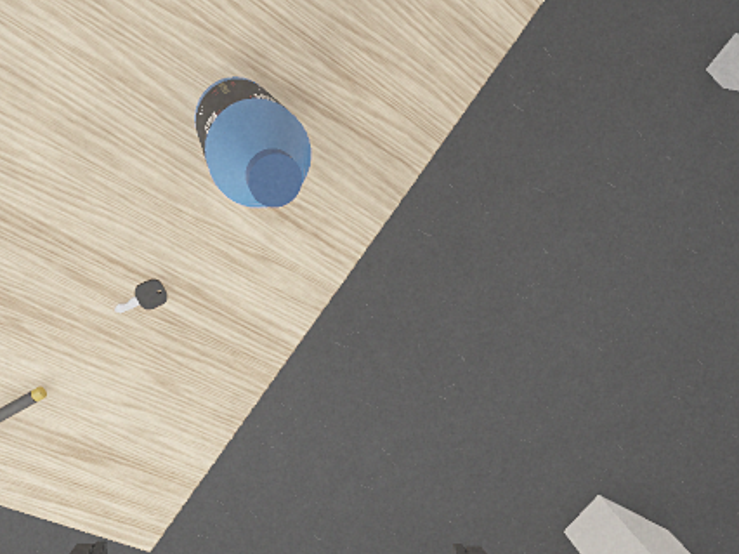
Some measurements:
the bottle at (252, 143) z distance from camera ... 36.8cm
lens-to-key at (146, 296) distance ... 54.3cm
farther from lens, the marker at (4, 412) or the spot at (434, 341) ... The spot at (434, 341)
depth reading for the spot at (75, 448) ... 58.5cm
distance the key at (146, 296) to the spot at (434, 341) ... 124.0cm
